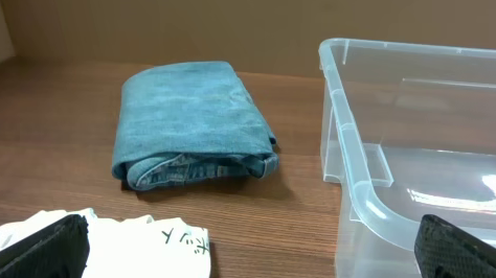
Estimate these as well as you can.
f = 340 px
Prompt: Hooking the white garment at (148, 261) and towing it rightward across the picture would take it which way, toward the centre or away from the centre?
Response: toward the centre

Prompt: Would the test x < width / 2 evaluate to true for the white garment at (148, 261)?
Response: yes

